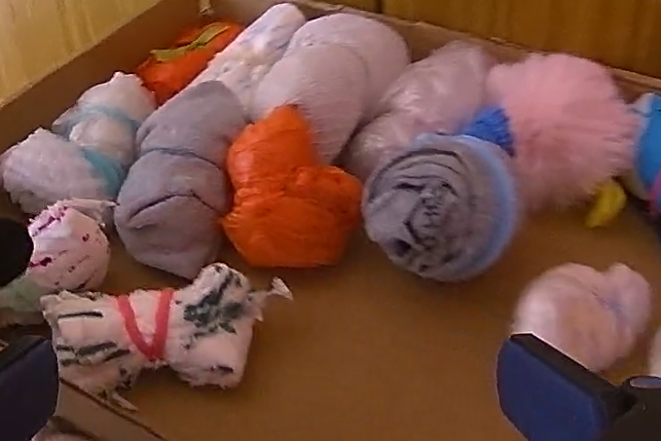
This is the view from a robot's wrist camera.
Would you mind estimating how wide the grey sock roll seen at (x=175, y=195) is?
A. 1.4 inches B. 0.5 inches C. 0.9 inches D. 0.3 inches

A. 1.4 inches

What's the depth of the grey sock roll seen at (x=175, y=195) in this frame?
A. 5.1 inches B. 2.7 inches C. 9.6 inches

C. 9.6 inches

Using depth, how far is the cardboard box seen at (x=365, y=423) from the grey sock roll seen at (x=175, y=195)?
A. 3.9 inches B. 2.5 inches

A. 3.9 inches

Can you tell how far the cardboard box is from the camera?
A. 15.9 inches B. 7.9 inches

B. 7.9 inches

